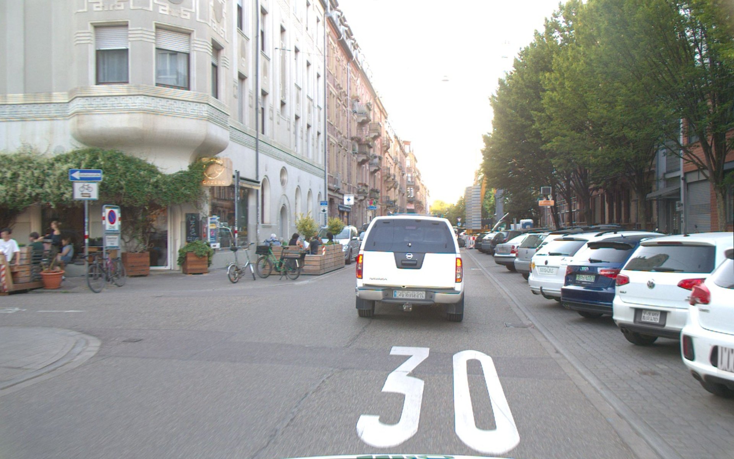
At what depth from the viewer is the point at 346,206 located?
49638 mm

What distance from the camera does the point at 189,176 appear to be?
777 inches

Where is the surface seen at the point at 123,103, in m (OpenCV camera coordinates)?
(-7.32, -3.41, 18.14)

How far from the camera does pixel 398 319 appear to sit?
10.4 m

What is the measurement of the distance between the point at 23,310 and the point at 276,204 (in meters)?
18.4

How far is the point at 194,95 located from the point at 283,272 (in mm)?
5900

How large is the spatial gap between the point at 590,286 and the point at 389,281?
3.26 metres

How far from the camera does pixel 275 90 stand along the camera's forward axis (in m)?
29.8

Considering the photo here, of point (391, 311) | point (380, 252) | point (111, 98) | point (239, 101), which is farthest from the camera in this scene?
point (239, 101)

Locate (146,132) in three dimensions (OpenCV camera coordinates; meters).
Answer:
(-6.69, -2.64, 18.24)

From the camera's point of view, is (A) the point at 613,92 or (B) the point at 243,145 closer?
(A) the point at 613,92

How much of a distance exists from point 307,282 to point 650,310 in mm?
10929

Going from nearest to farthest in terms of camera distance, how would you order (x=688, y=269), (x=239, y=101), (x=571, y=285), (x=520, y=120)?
(x=688, y=269)
(x=571, y=285)
(x=239, y=101)
(x=520, y=120)

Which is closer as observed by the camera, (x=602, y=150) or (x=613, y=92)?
(x=613, y=92)

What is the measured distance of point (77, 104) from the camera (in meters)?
18.3

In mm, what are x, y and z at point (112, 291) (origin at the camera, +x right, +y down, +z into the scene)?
(-6635, 1592, 15707)

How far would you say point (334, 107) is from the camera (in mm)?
45272

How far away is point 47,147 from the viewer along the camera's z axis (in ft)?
63.0

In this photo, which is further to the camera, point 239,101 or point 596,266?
point 239,101

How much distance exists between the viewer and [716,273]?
5543 millimetres

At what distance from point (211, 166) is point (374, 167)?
46738mm

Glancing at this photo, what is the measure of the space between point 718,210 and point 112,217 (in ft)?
58.5

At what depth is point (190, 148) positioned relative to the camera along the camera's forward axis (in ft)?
63.8
